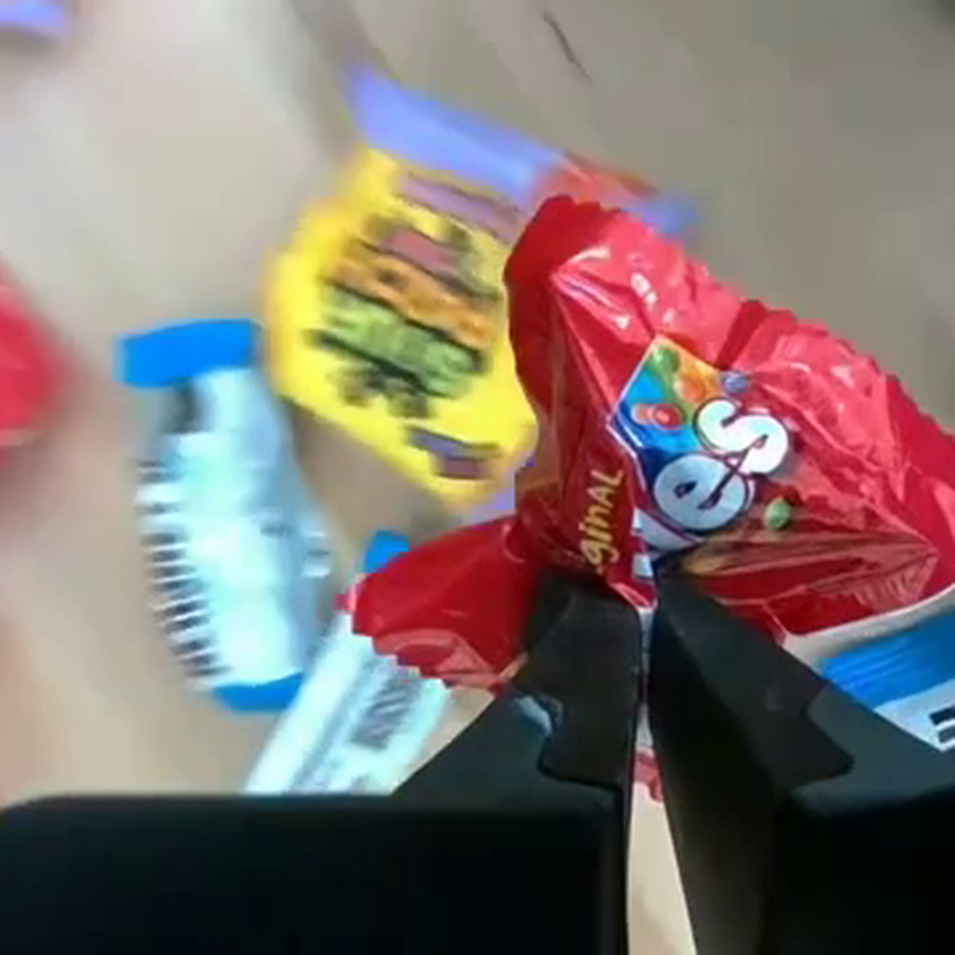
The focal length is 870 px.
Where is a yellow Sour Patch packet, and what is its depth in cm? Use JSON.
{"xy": [385, 309], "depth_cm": 17.6}
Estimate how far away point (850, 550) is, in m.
0.108
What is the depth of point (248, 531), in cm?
18.1
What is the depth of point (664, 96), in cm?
17.5
